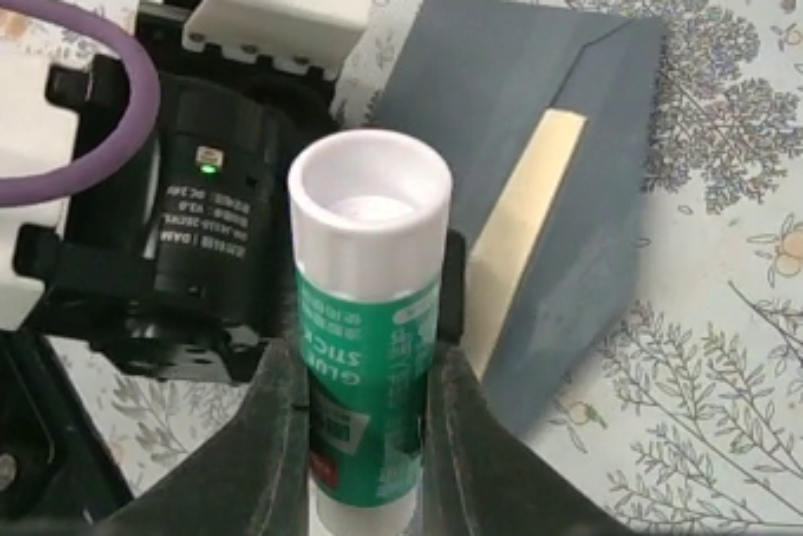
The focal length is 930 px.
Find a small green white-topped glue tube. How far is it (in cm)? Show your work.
Location: (371, 192)
Opposite edges: (301, 336), (435, 336)
Apparent size = 435 - 301 = 134 px
Real size: about 1.8 cm
Distance = focal length * real size / apparent size = 930 * 1.8 / 134 = 12.5 cm
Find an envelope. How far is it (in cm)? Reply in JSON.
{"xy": [482, 74], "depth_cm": 40.4}
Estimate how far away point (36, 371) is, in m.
0.513
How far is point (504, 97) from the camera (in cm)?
39.3
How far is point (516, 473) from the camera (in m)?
0.094
